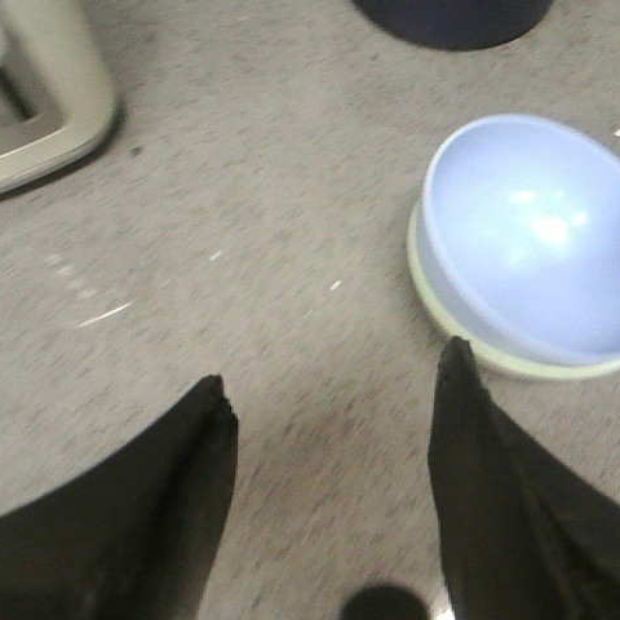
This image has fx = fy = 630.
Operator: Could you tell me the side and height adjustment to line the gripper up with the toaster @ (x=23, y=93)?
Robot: 15.4 centimetres to the left, 4.9 centimetres up
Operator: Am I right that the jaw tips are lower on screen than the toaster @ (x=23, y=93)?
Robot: yes
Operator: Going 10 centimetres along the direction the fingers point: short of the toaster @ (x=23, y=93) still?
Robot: yes
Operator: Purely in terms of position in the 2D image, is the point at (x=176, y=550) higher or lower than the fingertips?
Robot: lower
